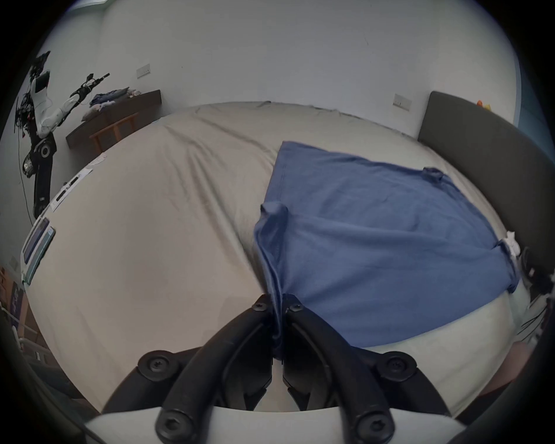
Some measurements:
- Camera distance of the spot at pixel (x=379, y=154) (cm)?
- 43.7 cm.
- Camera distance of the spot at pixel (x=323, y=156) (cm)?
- 34.3 cm.
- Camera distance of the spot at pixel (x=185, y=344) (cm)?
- 10.4 cm.
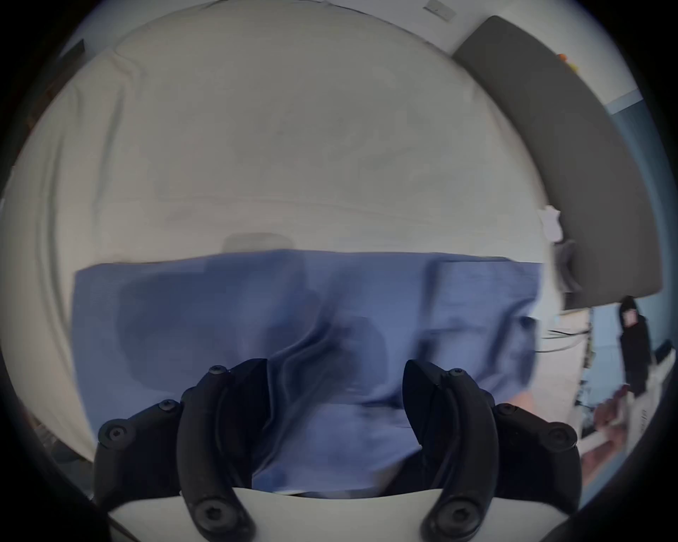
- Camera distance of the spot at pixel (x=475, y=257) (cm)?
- 18.5 cm.
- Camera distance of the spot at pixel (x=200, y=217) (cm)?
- 10.3 cm.
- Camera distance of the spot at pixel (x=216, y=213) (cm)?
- 10.7 cm.
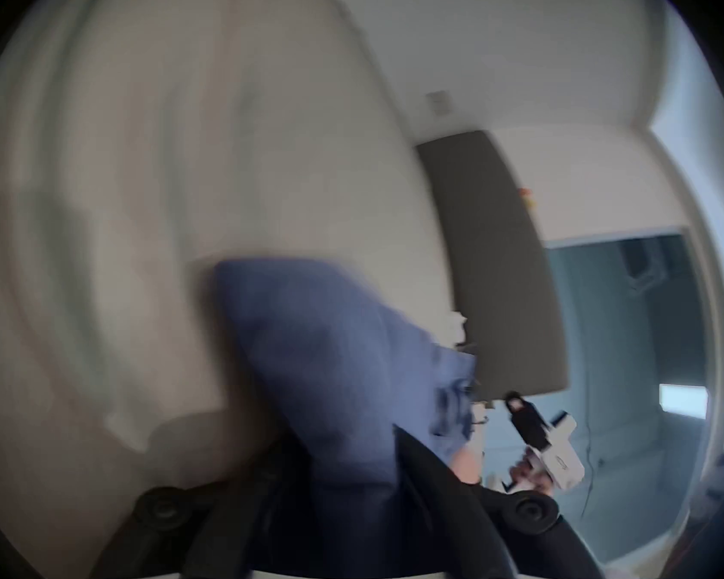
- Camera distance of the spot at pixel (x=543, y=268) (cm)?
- 90.1 cm.
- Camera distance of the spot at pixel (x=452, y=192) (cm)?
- 119.0 cm.
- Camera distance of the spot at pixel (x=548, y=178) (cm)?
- 103.3 cm.
